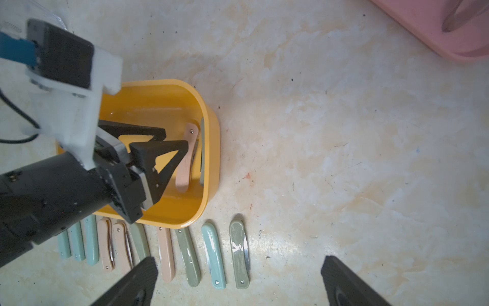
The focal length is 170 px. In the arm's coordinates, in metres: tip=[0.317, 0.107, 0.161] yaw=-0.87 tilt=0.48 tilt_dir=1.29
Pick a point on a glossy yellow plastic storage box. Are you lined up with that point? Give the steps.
Glossy yellow plastic storage box: pixel (160, 103)
Spot straight below the gripper: (272, 191)
Offset right in the image ~ -0.169 m
Offset up in the image ~ 0.116 m
Image right, in the arm's axes = (cos(yaw), sin(yaw)) = (cos(-0.87), sin(-0.87)) = (0.645, -0.764)
Image up, in the arm's axes = (-sin(yaw), cos(yaw)) = (0.764, 0.645)
Move = offset right * image right + offset up * image up = -0.169 * (0.645, -0.764) + 0.116 * (0.764, 0.645) = (-0.020, 0.204) m
Goal = tip + move = (0.317, 0.107) + (-0.020, 0.204) = (0.297, 0.311) m
Length of the move = sqrt((-0.020)**2 + 0.204**2) = 0.205 m
Lined up (within 0.02 m)? 0.205 >= 0.02, so no
